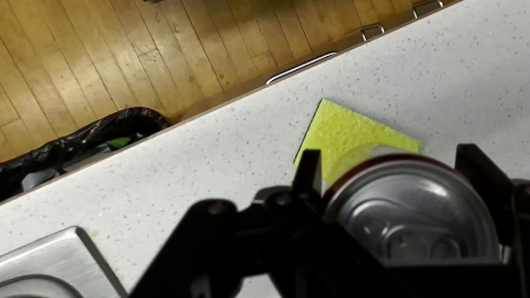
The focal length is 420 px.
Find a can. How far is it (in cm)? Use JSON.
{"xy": [405, 203], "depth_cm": 12.6}
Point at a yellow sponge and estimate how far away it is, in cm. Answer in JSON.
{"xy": [342, 129], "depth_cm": 40.0}
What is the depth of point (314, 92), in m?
0.406
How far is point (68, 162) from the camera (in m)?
0.723
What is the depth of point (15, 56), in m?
1.112
